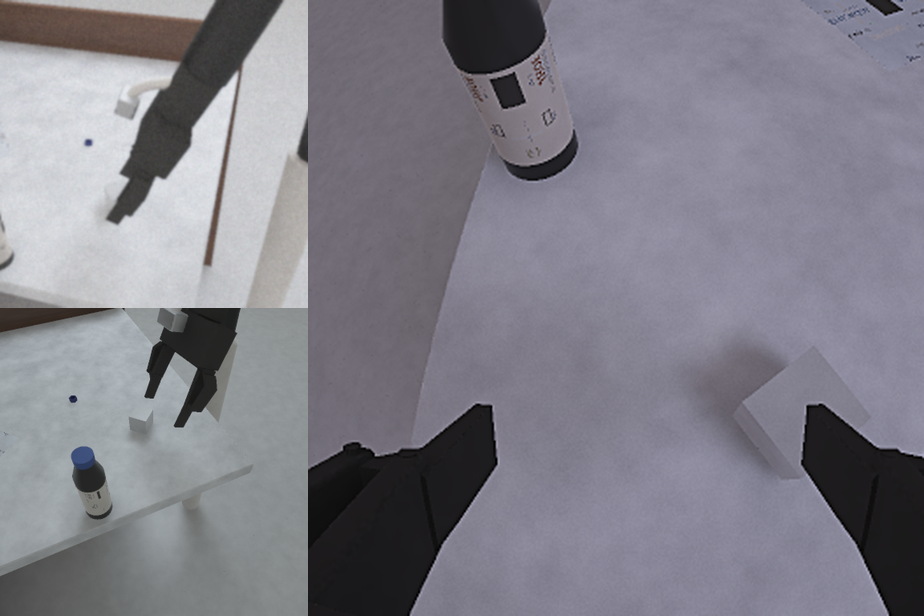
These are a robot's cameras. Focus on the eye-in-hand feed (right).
> Looking at the image, how far left or right of the fingertips is the bottle at (503,51) in inches?
Left 2.4 inches.
> Could you estimate how far the block at (787,411) is from the camera in inches?
7.3 inches.
> Report the distance the bottle at (503,51) lies ahead of the fingertips along the gripper's heading. Answer in inches.
2.4 inches.
